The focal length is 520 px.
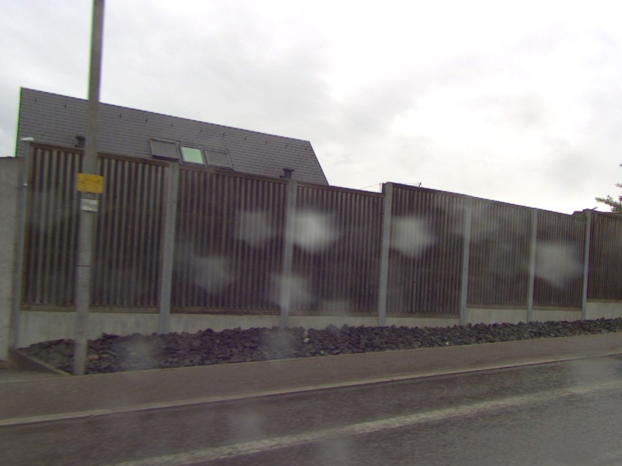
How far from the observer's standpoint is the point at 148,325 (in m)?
8.66

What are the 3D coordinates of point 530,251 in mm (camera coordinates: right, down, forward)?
(5594, 454, 13559)

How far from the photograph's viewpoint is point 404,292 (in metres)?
11.4

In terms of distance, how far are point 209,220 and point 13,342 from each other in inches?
143

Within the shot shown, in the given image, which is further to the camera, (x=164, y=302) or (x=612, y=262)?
(x=612, y=262)

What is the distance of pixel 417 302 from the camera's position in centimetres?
1157

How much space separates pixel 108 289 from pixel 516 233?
982 cm

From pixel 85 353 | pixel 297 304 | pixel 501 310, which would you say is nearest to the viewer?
pixel 85 353

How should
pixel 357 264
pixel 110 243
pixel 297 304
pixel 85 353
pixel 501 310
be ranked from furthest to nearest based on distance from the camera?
pixel 501 310 → pixel 357 264 → pixel 297 304 → pixel 110 243 → pixel 85 353

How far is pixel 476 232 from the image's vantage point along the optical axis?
41.2 feet

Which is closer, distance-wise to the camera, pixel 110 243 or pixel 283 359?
pixel 283 359

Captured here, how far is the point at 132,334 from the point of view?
27.7ft

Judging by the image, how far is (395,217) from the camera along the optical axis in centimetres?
1136

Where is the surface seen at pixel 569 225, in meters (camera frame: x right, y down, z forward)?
(7.08, -0.18, 14.65)

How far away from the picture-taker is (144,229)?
871 cm

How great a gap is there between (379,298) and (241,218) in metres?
3.49

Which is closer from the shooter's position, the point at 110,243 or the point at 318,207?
the point at 110,243

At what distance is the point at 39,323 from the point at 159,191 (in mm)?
2771

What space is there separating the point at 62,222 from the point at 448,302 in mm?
8186

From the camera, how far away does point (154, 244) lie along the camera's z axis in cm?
875

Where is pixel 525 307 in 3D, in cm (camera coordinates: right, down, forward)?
(543, 182, 1342)

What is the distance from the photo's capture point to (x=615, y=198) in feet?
80.7

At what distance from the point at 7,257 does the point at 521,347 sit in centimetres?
890
